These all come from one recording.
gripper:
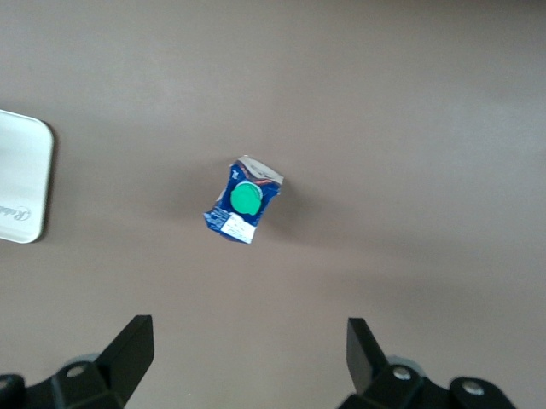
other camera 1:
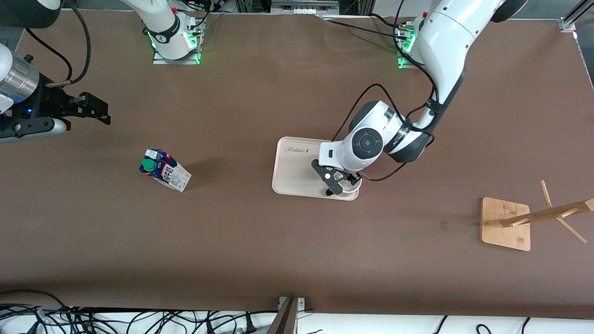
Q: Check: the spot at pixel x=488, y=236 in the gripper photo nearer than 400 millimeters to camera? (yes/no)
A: no
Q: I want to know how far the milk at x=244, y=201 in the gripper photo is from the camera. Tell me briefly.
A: Maybe 357 millimeters.
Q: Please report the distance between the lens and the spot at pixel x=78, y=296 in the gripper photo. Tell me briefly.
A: I'd say 604 millimeters.
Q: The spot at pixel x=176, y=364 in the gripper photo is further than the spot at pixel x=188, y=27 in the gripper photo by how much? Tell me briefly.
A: Looks like 109 millimeters.
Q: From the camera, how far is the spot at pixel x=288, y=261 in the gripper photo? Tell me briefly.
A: I'd estimate 573 millimeters.
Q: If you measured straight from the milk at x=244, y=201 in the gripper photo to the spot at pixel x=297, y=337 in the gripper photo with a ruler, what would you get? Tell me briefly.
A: Approximately 353 millimeters.
